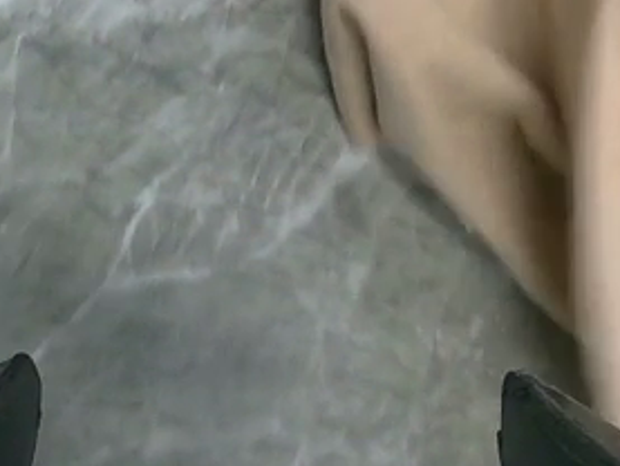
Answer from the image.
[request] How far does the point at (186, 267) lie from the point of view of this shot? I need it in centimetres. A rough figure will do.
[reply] Around 23 centimetres.
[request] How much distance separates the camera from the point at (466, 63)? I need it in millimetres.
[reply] Around 243 millimetres.
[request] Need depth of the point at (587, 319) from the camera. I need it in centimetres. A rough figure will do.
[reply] Around 25 centimetres.
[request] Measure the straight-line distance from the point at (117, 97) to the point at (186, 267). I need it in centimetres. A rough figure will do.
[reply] Around 5 centimetres.
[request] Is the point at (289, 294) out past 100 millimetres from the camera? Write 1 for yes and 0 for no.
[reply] 1
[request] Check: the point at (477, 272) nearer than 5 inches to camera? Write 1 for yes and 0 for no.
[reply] 0
